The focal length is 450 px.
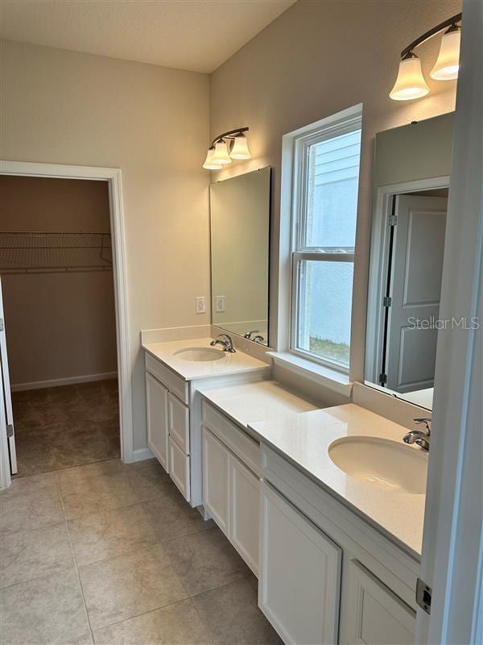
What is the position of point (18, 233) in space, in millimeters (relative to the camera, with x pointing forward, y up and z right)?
(4656, 927, -2327)

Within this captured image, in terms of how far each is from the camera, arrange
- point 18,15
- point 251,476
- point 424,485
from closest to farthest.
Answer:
1. point 424,485
2. point 251,476
3. point 18,15

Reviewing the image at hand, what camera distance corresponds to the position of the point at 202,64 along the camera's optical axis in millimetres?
2953

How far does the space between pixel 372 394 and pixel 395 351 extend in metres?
0.23

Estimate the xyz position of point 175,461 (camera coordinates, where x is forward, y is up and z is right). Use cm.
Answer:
(272, -85, -40)

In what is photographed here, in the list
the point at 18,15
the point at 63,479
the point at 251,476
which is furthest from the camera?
the point at 63,479

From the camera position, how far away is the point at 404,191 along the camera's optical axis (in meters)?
1.66

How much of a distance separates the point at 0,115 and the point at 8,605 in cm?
260

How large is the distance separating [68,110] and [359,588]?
9.69 feet

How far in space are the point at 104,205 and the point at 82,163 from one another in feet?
7.25

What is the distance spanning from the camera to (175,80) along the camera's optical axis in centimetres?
304

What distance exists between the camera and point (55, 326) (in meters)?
4.97

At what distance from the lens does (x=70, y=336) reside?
16.6 feet

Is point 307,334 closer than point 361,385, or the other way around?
point 361,385

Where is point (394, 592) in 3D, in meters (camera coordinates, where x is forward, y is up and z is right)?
(1.12, -0.68, 0.39)

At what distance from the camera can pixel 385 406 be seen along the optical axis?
5.92ft

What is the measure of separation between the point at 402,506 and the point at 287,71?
6.84ft

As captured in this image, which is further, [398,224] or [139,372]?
[139,372]

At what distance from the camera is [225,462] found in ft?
7.07

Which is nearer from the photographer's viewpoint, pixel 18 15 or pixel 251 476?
pixel 251 476

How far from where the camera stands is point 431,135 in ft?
5.00

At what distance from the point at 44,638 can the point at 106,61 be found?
123 inches

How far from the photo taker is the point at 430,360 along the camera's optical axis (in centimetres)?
160
